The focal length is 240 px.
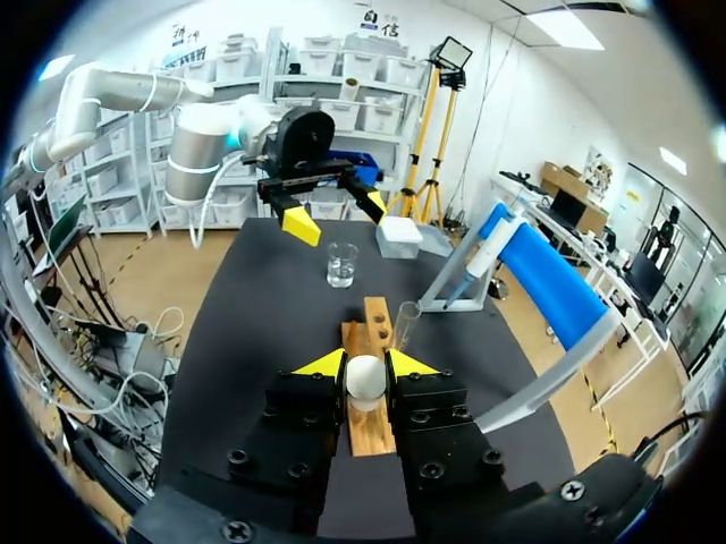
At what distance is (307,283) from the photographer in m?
0.526

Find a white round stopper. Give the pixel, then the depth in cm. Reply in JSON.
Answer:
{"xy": [366, 377], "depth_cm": 9.0}

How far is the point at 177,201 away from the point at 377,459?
1.655 feet

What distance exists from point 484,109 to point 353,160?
5.215ft

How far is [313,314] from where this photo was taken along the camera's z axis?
1.499 feet

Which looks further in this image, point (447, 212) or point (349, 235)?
point (447, 212)

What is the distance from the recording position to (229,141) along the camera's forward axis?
31.4cm

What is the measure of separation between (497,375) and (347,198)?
1.994 m

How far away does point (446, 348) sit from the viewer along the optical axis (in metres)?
0.431

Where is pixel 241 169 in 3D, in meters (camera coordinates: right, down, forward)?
(-1.047, -0.790, 1.665)

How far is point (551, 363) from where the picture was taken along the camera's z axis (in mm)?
1264

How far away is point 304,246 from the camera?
641mm

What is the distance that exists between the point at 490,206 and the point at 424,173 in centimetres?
219.7

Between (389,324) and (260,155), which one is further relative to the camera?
(389,324)

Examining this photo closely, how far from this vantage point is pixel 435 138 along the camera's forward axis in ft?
6.989

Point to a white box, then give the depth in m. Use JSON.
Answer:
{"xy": [402, 236], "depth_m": 0.626}

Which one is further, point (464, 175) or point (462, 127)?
point (464, 175)

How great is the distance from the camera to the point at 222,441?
0.736 ft

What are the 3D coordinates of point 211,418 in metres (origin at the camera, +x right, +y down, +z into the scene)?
(-0.235, 0.231, 0.246)
